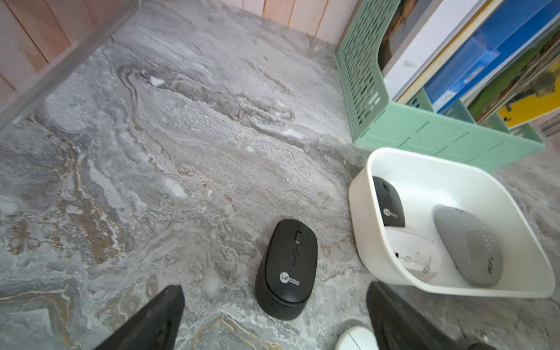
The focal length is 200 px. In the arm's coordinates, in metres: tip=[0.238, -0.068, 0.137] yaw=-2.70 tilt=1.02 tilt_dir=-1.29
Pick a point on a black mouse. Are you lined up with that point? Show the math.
Black mouse: pixel (284, 281)
Spot straight below the gripper: (245, 296)
Error right in the image ≈ 0.034 m
Error up in the image ≈ 0.011 m
Image right, in the arm's axes = (cos(yaw), sin(yaw)) = (cos(-2.70), sin(-2.70)) = (-0.904, -0.427)
Image up, in the arm's axes = (-sin(yaw), cos(yaw)) = (0.427, -0.904)
Move = error right * image right + error up * image up = 0.034 * (-0.904, -0.427) + 0.011 * (0.427, -0.904) = (-0.026, -0.024) m
Goal = tip + move = (0.238, -0.068) + (-0.026, -0.024) = (0.212, -0.092) m
Length of the move = sqrt((-0.026)^2 + (-0.024)^2) = 0.035 m
Lined up (within 0.02 m)? 0.035 >= 0.02, so no
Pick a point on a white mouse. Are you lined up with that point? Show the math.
White mouse: pixel (358, 338)
Spot straight below the gripper: (245, 296)
Error right in the image ≈ 0.115 m
Error up in the image ≈ -0.035 m
Image right, in the arm's axes = (cos(yaw), sin(yaw)) = (cos(-2.70), sin(-2.70)) = (-0.904, -0.427)
Image up, in the arm's axes = (-sin(yaw), cos(yaw)) = (0.427, -0.904)
Move = error right * image right + error up * image up = 0.115 * (-0.904, -0.427) + (-0.035) * (0.427, -0.904) = (-0.119, -0.017) m
Goal = tip + move = (0.238, -0.068) + (-0.119, -0.017) = (0.119, -0.085) m
Length of the move = sqrt((-0.119)^2 + (-0.017)^2) = 0.120 m
Lined up (within 0.02 m)? 0.120 >= 0.02, so no
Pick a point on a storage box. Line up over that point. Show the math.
Storage box: pixel (430, 181)
Spot straight below the gripper: (245, 296)
Error right in the image ≈ 0.283 m
Error up in the image ≈ 0.149 m
Image right, in the arm's axes = (cos(yaw), sin(yaw)) = (cos(-2.70), sin(-2.70)) = (-0.904, -0.427)
Image up, in the arm's axes = (-sin(yaw), cos(yaw)) = (0.427, -0.904)
Move = error right * image right + error up * image up = 0.283 * (-0.904, -0.427) + 0.149 * (0.427, -0.904) = (-0.192, -0.256) m
Goal = tip + move = (0.238, -0.068) + (-0.192, -0.256) = (0.046, -0.324) m
Length of the move = sqrt((-0.192)^2 + (-0.256)^2) = 0.320 m
Lined up to begin with (within 0.02 m)? 0.320 >= 0.02, so no
